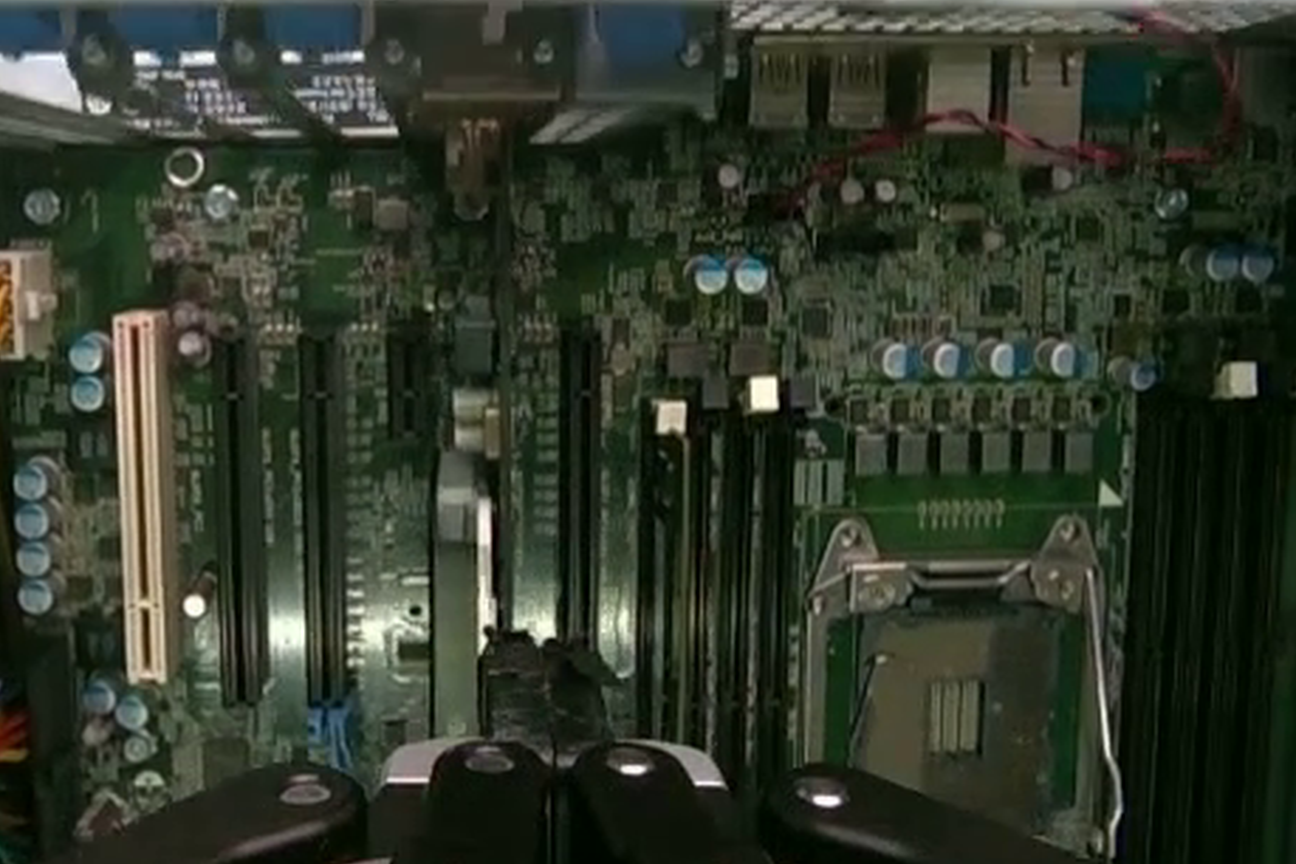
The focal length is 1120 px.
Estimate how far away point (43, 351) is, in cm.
25.7
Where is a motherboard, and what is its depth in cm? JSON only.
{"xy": [744, 408], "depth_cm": 25.7}
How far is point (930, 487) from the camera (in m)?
0.273
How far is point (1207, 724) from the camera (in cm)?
28.1
